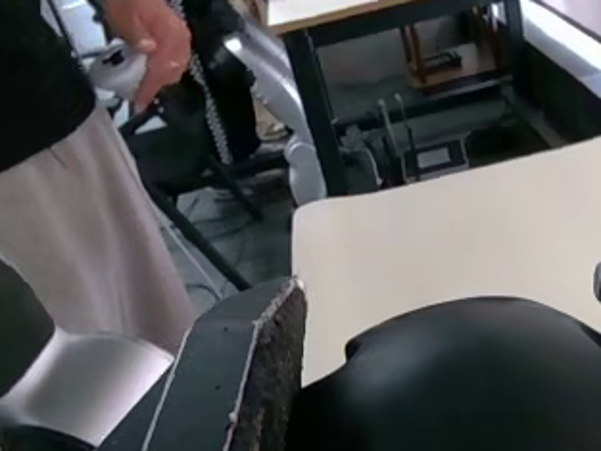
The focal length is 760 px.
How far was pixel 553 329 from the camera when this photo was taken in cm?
8.2

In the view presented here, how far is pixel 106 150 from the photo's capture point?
859mm

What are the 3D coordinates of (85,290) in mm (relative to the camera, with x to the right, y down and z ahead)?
(-222, 69, 809)

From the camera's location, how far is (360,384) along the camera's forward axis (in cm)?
8.2

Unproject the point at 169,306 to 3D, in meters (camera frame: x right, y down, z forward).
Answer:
(-0.157, 0.099, 0.937)

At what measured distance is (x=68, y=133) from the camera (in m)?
0.81

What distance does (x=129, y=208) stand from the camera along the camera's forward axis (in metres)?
0.89

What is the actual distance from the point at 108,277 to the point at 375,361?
802mm

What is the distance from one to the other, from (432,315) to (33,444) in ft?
0.91

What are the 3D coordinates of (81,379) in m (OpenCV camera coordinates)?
(-0.096, 0.068, 0.341)

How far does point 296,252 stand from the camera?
0.81 m

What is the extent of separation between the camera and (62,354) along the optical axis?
349 mm

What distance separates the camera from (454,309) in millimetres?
88

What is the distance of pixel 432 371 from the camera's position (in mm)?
78
